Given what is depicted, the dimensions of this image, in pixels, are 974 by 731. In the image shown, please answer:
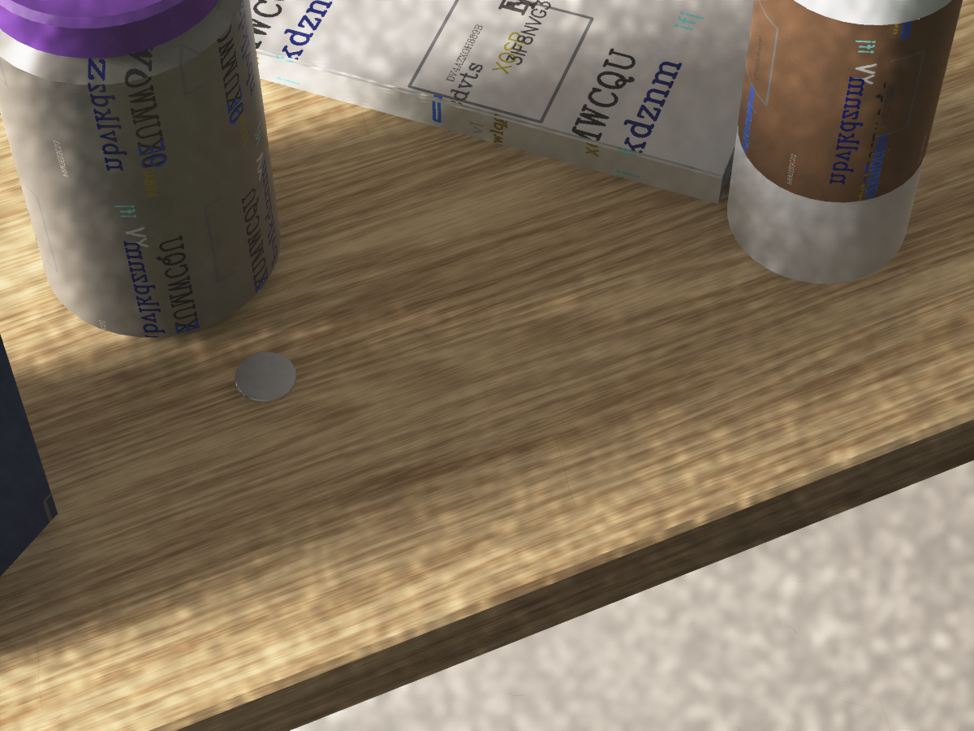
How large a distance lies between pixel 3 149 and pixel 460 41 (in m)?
0.162

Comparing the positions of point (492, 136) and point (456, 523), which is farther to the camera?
point (492, 136)

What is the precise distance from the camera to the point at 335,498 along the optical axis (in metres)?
0.619

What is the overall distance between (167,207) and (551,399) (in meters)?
0.133

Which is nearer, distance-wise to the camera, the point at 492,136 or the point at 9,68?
the point at 9,68

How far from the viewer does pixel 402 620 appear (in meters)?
0.593

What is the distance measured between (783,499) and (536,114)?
16.2 centimetres

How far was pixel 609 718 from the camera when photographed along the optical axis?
1.462 meters

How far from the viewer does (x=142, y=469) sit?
626 millimetres

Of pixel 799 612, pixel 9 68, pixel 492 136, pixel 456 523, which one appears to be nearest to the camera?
pixel 9 68

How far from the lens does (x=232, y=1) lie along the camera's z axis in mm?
575

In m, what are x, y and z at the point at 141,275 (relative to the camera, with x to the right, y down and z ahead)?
(-0.105, -0.027, 0.624)

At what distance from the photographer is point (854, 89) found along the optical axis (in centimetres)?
59.6

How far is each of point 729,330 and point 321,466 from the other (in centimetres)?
13.8

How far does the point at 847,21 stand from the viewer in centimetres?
57.6

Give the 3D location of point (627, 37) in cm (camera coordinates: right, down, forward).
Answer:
(4.9, -11.5, 71.7)

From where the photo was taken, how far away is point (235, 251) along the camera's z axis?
2.082ft

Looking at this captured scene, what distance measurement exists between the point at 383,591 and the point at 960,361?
7.82 inches

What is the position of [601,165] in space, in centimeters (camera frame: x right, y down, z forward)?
(3.9, -6.8, 69.5)

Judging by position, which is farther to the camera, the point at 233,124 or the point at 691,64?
the point at 691,64

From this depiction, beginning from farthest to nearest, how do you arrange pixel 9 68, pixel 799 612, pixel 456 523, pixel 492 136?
pixel 799 612 > pixel 492 136 > pixel 456 523 > pixel 9 68

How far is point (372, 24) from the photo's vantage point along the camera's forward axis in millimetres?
722

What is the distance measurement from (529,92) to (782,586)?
88.8 centimetres
